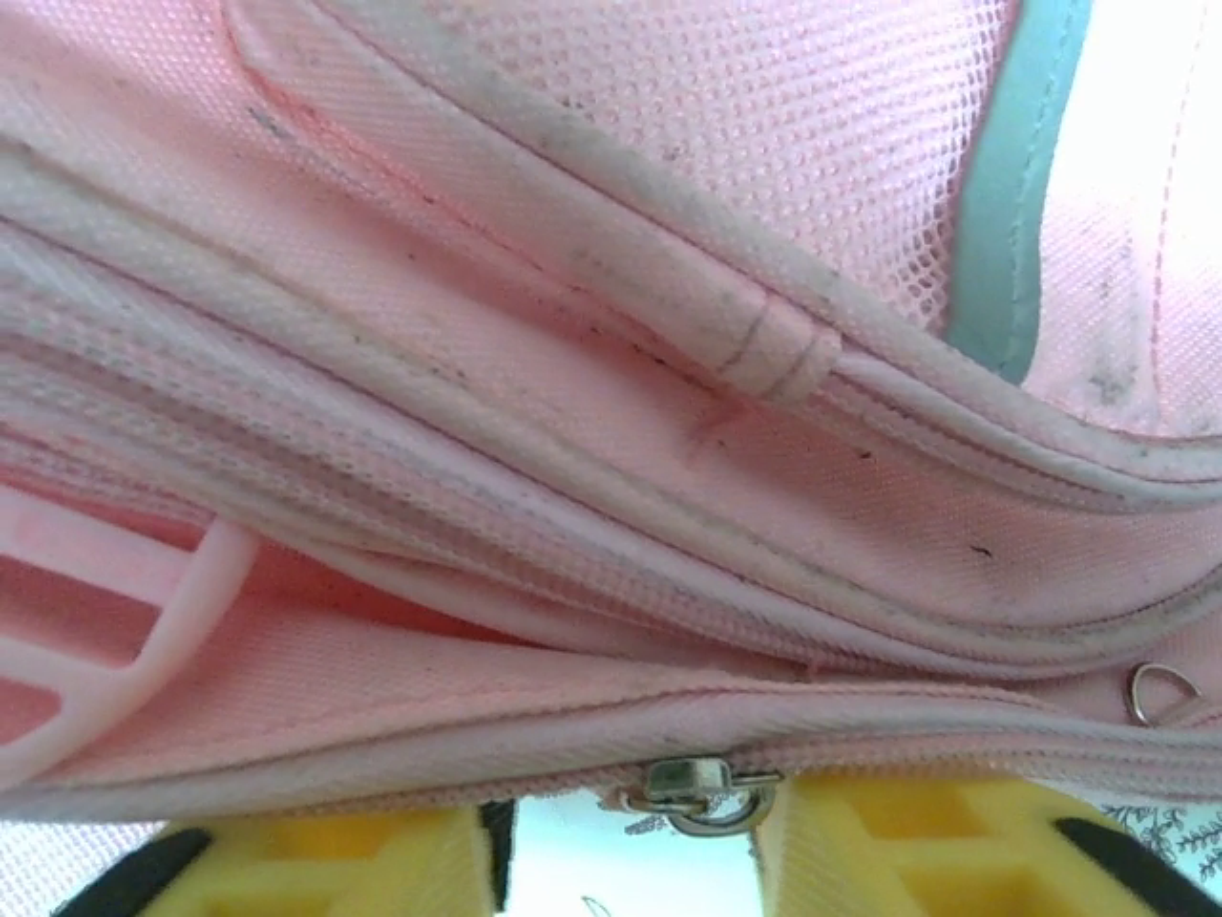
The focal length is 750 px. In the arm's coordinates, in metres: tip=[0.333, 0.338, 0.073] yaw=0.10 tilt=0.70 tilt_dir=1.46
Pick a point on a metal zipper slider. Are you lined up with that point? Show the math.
Metal zipper slider: at (697, 788)
Going straight down, the gripper lands at: (626, 742)
Error right in the image ≈ 0.002 m
Error up in the image ≈ -0.001 m
Image right, in the arm's axes = (cos(yaw), sin(yaw)) = (cos(0.10), sin(0.10)) = (0.995, 0.100)
Image up, in the arm's axes = (-sin(yaw), cos(yaw)) = (-0.100, 0.995)
Move = error right × image right + error up × image up = 0.002 × (0.995, 0.100) + (-0.001) × (-0.100, 0.995) = (0.002, -0.001) m
New position = tip + move = (0.333, 0.338) + (0.002, -0.001) = (0.335, 0.337) m
Length of the move = √(0.002² + (-0.001)²) = 0.002 m
Lined up (within 0.02 m)? 0.002 < 0.02, so yes
